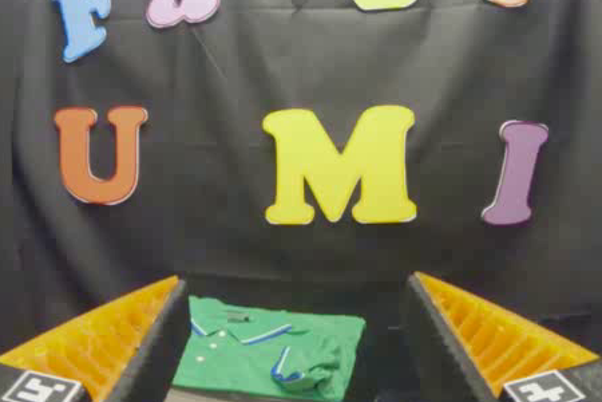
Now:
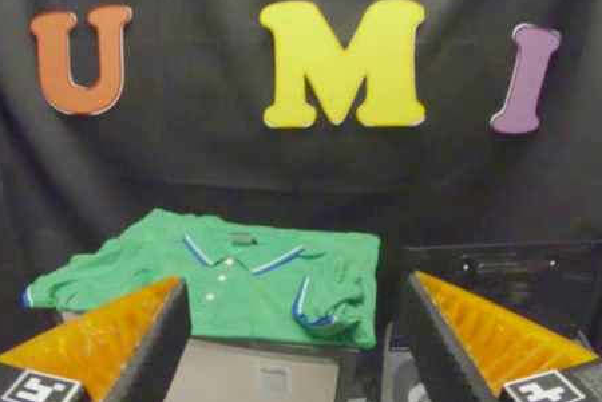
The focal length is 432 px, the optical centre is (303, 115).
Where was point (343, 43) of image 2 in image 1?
[339, 148]
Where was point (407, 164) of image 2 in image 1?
[400, 257]
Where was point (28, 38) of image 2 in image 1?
[51, 128]
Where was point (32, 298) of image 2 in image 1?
hidden
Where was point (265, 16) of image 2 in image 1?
[268, 123]
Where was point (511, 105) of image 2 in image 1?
[502, 198]
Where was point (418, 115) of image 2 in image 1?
[409, 213]
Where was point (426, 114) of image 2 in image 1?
[417, 211]
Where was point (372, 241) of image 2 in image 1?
[357, 322]
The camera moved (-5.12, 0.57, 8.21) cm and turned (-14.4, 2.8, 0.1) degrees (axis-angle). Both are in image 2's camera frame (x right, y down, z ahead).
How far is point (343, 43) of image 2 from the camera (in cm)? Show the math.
Match in image 1: (339, 148)
Lens distortion: too large to triangulate
Estimated depth ≈ 94.3 cm
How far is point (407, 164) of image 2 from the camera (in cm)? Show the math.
Match in image 1: (400, 257)
Lens distortion: too large to triangulate
Estimated depth ≈ 97.8 cm
